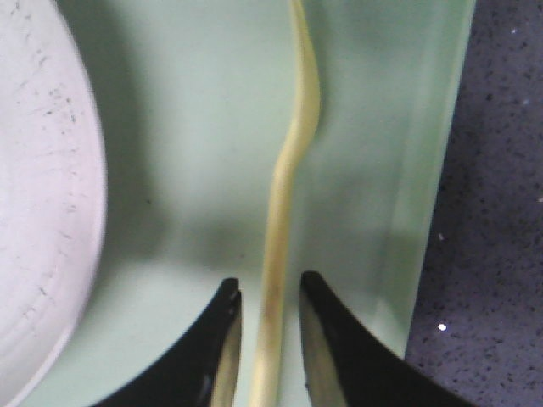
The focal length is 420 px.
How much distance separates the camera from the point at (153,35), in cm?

About 14.3 cm.

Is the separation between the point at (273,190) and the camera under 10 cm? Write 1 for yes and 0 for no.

0

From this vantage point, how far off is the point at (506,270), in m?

I'd say 0.163 m.

